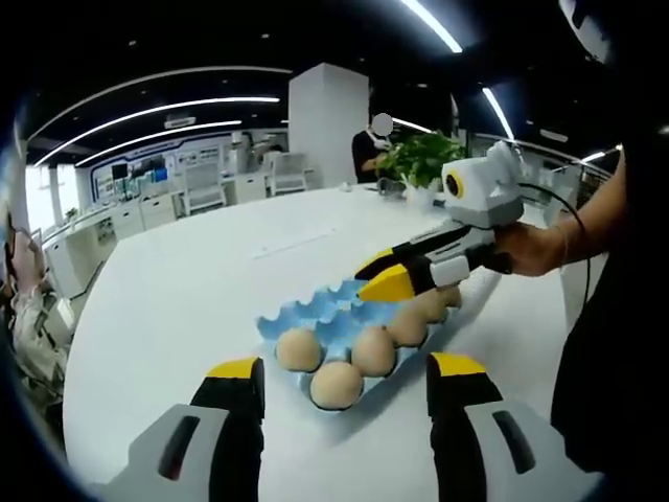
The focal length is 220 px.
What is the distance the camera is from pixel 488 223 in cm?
16.5

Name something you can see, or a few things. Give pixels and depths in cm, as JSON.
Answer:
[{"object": "white table", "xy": [178, 303], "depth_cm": 29.1}, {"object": "egg tray", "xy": [314, 311], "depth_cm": 26.9}]

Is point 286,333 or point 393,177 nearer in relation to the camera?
point 286,333

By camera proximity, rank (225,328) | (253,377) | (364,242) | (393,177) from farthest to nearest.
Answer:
1. (393,177)
2. (364,242)
3. (225,328)
4. (253,377)

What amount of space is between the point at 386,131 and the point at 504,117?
4.583 metres

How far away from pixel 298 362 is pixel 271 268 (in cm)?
26.4

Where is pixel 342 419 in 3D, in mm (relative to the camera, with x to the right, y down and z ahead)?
(0, 147, 159)

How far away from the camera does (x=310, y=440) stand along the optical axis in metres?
0.138

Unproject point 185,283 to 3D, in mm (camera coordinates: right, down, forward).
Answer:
(-302, 55, 346)

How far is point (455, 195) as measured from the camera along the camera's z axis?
0.198m

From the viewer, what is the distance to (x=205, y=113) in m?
4.355

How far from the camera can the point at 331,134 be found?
306.3 cm

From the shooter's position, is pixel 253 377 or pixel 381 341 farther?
pixel 381 341

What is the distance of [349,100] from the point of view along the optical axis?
3038 millimetres

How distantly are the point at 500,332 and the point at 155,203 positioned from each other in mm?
2708

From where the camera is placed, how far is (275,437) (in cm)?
13.7

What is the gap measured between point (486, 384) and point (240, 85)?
204.76 inches

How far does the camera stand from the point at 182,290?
1.073ft
